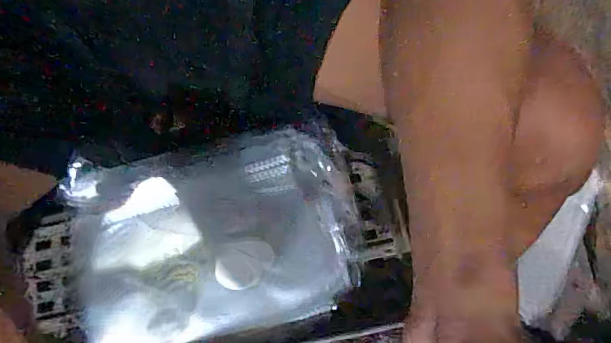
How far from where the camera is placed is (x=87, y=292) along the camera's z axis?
0.393 meters

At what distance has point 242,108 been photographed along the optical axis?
1.441 feet

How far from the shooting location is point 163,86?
423mm

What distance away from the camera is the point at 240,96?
43.9 centimetres

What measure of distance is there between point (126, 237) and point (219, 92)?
0.156m

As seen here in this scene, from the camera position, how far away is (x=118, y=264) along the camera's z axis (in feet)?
1.337

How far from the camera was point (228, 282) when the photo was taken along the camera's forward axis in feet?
1.362

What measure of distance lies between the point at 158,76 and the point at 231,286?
0.655ft

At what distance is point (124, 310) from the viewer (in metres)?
0.396

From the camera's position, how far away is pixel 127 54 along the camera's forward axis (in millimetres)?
404

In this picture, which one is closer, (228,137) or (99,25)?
(99,25)

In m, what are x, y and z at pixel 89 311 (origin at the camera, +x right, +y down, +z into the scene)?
(-0.180, 0.116, 0.389)

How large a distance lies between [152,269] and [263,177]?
0.420 feet

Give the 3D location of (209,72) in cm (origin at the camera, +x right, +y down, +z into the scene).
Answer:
(-9.0, -9.3, 43.2)

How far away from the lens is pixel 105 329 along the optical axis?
38.7 cm

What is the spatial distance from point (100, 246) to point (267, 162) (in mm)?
165

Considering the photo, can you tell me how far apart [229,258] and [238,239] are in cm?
1.8

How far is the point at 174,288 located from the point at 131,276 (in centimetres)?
3.9

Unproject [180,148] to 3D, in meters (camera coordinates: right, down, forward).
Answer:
(-0.117, -0.022, 0.434)

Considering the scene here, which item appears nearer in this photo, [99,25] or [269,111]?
[99,25]
